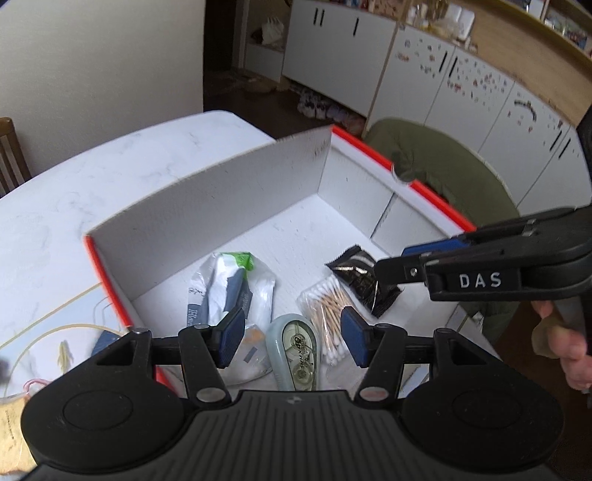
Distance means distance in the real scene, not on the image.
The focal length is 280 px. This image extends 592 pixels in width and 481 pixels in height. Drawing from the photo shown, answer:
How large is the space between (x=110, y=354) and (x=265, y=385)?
171 millimetres

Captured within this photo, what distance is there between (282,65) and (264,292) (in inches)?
101.65

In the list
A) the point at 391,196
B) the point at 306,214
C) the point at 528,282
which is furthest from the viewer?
the point at 306,214

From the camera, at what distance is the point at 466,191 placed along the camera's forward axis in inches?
19.22

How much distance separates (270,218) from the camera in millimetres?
341

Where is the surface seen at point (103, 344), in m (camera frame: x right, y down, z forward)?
(-0.189, 0.101, 0.211)

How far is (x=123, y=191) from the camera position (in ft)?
1.104

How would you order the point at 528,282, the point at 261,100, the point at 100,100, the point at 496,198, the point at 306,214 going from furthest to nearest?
the point at 261,100 > the point at 100,100 > the point at 496,198 > the point at 306,214 > the point at 528,282

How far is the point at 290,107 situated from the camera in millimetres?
2228

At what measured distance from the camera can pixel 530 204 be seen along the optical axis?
124.0cm

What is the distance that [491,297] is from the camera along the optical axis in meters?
0.093

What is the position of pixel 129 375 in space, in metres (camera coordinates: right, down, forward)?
(-0.045, 0.036, 0.059)

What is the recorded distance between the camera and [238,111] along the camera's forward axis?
6.789 ft

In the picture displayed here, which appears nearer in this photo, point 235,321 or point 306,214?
point 235,321

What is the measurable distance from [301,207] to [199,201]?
0.510ft

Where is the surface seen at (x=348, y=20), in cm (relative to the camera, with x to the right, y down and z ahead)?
(38.1, -159.6, 152.8)

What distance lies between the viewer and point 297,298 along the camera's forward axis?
0.882ft

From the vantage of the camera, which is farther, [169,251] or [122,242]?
[169,251]

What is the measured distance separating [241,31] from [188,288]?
304.3 cm

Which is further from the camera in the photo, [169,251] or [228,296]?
[169,251]

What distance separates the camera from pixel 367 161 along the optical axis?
0.291 m

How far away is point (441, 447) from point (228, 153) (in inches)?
17.46

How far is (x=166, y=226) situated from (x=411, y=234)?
0.252 m
